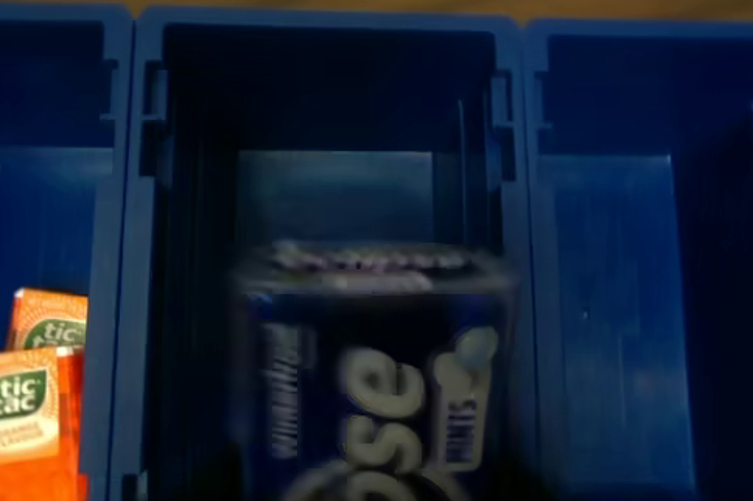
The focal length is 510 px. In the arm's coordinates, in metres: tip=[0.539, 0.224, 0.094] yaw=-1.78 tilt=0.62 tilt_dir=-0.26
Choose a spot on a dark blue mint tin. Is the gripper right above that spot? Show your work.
Dark blue mint tin: pixel (372, 402)
Spot straight below the gripper: (370, 436)
Gap right in the picture ≈ 0.000 m
Gap up in the picture ≈ 0.009 m
Picture right, in the arm's axes = (cos(yaw), sin(yaw)) = (cos(-1.78), sin(-1.78)) = (-0.208, -0.978)
Picture up, in the arm's axes = (-sin(yaw), cos(yaw)) = (0.978, -0.208)
Move = gap right · picture right + gap up · picture up = 0.000 · (-0.208, -0.978) + 0.009 · (0.978, -0.208) = (0.009, -0.002) m
Target = tip + move = (0.539, 0.224) + (0.009, -0.002) = (0.548, 0.222) m
Distance to move = √(0.009² + (-0.002)²) = 0.009 m
Lined up (within 0.02 m)? 0.009 < 0.02, so yes
